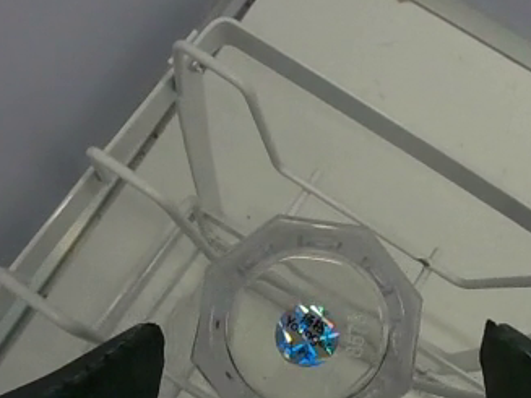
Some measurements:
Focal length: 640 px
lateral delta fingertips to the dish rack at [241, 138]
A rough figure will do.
left: 66 millimetres
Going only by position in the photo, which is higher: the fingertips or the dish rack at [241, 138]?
the dish rack at [241, 138]
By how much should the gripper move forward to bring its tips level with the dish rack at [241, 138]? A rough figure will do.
~278 millimetres
